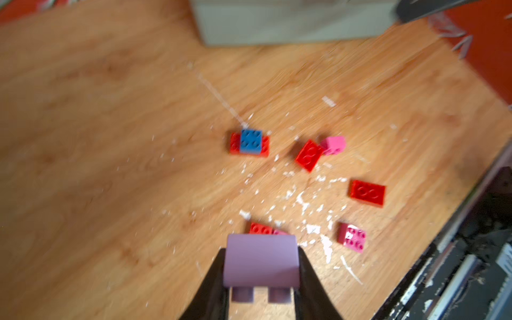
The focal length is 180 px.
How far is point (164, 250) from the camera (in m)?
0.254
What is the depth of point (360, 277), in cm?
28.0
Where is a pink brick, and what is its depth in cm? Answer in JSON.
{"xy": [333, 143], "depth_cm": 29.6}
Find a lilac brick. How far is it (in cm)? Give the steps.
Pixel: (262, 257)
Edges: (224, 260), (298, 261)
Size in pixels = sqrt((298 - 224)^2 + (261 - 260)^2) = 74 px
Real size ≈ 3.2 cm
Distance = focal length * real size / size in pixels = 180 * 3.2 / 74 = 7.8 cm
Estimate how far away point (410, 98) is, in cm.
38.1
